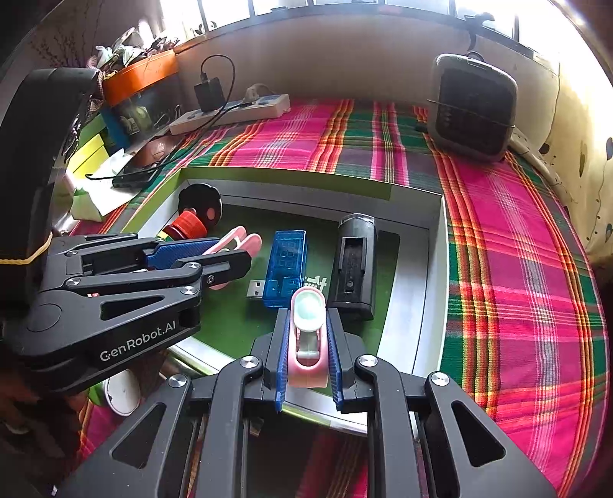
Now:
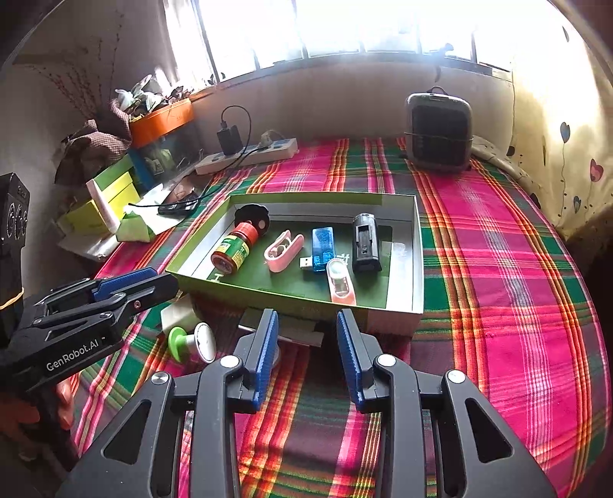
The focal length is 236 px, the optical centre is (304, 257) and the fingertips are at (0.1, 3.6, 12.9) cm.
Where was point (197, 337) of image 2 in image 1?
[108, 390]
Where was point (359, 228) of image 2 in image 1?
[348, 242]
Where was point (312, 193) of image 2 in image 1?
[290, 171]
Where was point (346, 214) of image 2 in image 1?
[334, 206]
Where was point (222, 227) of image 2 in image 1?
[168, 212]
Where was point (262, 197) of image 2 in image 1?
[223, 172]
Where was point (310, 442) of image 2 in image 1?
out of view
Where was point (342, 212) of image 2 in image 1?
[328, 203]
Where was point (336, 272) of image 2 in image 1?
[306, 317]
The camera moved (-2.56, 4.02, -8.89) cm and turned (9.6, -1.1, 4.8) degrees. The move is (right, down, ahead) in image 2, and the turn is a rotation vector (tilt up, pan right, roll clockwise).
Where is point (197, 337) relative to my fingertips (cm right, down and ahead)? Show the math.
In image 1: (108, 390)
Lens distortion: too large to triangulate
Depth by eye ≈ 16.1 cm
Right of the camera ≈ -8.3 cm
Down from the camera ≈ 6.2 cm
Offset = (right, down, depth) − fingertips = (-8.3, 6.2, 16.1) − (0.1, 3.6, 12.9) = (-8.4, 2.6, 3.2) cm
If I closed now, would that point be between the fingertips? no
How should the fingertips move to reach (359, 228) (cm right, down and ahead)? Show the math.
In image 1: (348, 242)
Lens distortion: small
With the camera's turn undone = (348, 242) rotated by (-9.6, 1.1, -4.8) degrees = (353, 278)
Disparity in y = 278 − 228 = 50 px
Pixels from centre = 278 − 257 = 21 px
Depth = (focal length × move down − pixels from centre × move ahead) ÷ disparity = (236 × 4.02 − 21 × (-8.89)) ÷ 50 = (948.72 − (-186.69)) ÷ 50 = 1135.41 ÷ 50 = 22.7 cm
Right of the camera = (x − centre x) × depth ÷ focal length = (359 − 304) × 22.7 ÷ 236 = 5.3 cm
Down from the camera = (y − centre y) × depth ÷ focal length = (228 − 257) × 22.7 ÷ 236 = -2.8 cm
Offset = (right, down, depth) − fingertips = (5.3, -2.8, 22.7) − (0.1, 3.6, 12.9) = (5.2, -6.4, 9.8) cm
If I closed now, would that point be between the fingertips? no
